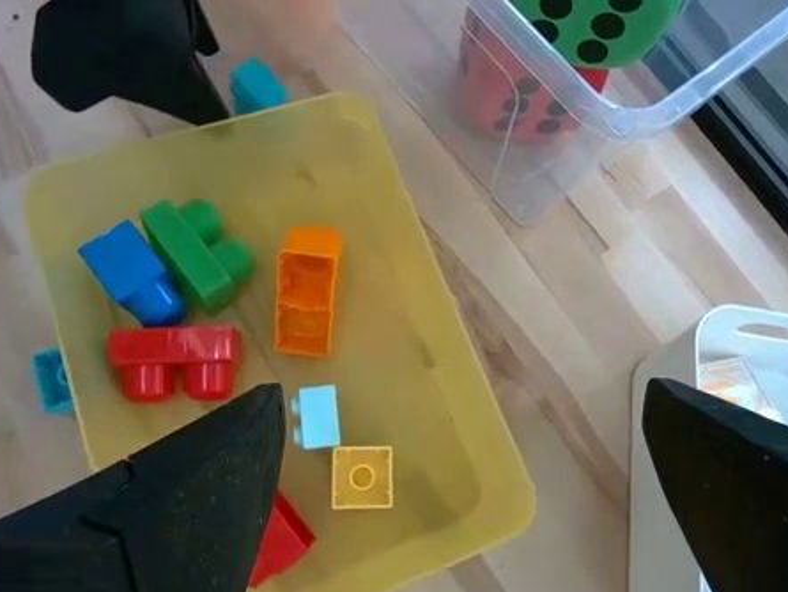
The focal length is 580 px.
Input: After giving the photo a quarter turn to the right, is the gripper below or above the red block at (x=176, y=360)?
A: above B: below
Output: B
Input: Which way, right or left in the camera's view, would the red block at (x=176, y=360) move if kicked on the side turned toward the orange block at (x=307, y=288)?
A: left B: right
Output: A
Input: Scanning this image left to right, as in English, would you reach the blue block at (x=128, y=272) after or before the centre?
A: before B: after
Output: A
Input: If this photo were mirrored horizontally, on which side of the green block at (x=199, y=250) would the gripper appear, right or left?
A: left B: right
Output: A
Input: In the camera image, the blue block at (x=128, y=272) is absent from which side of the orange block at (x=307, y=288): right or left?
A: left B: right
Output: B
